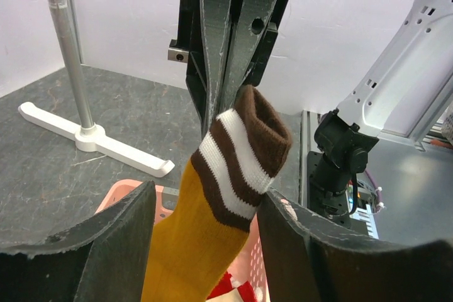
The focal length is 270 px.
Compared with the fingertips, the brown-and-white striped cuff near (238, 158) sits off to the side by 15 millimeters to the right.
